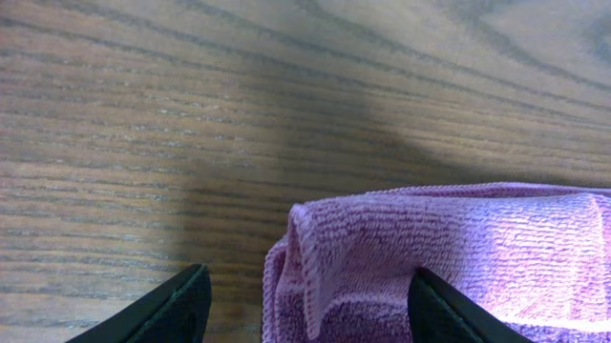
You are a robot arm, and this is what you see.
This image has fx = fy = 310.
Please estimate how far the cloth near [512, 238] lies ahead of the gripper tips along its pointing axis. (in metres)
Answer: It's 0.019m.
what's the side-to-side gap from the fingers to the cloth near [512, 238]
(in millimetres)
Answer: Probably 75mm right.
